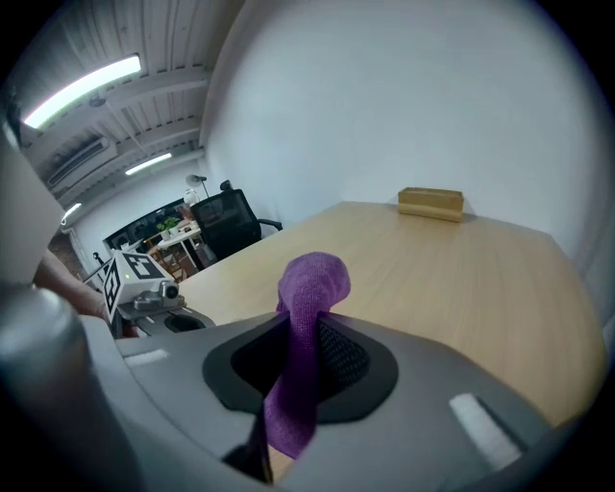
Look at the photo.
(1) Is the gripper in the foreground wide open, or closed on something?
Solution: Closed on something
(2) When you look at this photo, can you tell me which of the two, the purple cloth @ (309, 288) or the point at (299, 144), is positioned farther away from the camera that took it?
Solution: The point at (299, 144).
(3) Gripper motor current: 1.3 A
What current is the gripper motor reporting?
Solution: The gripper motor is reporting a current of 1.3 A.
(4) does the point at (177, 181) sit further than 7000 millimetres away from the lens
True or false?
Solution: False.
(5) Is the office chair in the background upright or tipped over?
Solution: Upright
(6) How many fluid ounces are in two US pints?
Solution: 32 fluid ounces
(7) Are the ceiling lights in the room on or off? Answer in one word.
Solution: On
